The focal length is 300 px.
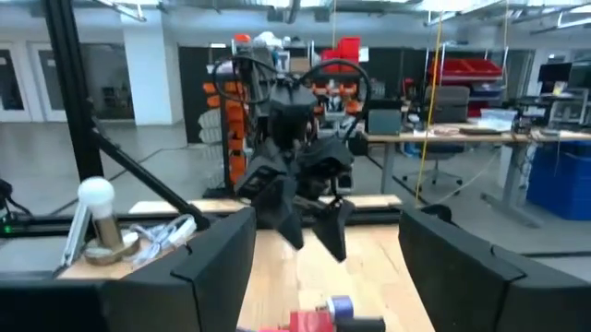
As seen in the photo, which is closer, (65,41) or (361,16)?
(65,41)

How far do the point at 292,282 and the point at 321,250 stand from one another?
115mm

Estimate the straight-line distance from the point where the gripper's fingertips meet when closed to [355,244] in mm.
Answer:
549

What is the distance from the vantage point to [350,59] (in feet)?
7.280

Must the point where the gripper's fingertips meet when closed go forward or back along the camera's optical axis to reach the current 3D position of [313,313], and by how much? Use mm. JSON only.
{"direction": "forward", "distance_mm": 295}

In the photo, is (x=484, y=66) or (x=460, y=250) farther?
(x=484, y=66)

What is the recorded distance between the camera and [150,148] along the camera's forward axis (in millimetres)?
4338

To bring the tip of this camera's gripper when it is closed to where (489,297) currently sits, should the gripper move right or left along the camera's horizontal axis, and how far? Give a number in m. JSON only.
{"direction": "right", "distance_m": 0.030}

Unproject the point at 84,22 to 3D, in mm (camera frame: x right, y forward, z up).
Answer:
(-3390, 4703, 2317)

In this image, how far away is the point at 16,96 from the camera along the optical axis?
4661mm

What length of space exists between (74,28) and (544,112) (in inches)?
210.68

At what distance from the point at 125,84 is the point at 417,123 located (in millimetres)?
4746

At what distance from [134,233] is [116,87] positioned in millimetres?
5396

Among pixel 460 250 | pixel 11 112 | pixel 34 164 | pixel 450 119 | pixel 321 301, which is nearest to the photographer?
pixel 460 250

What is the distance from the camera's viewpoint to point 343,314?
408 mm

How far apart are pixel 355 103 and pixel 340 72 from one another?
276 millimetres

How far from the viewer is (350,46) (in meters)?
2.195

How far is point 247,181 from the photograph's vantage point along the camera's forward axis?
34.3 cm

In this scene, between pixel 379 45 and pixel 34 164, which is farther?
pixel 379 45

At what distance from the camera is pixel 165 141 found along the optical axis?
467.2cm

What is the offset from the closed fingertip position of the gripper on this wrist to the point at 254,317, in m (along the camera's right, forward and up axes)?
(-0.072, 0.323, -0.201)

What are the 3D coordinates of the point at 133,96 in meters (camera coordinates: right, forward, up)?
(-2.776, 5.027, 1.211)

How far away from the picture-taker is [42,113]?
15.724 ft

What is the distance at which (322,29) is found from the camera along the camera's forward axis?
4.950 m

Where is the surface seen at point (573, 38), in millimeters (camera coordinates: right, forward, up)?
(4552, 4859, 2128)

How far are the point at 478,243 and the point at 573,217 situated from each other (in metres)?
3.516

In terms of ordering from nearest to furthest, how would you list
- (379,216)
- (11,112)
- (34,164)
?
(379,216) → (34,164) → (11,112)
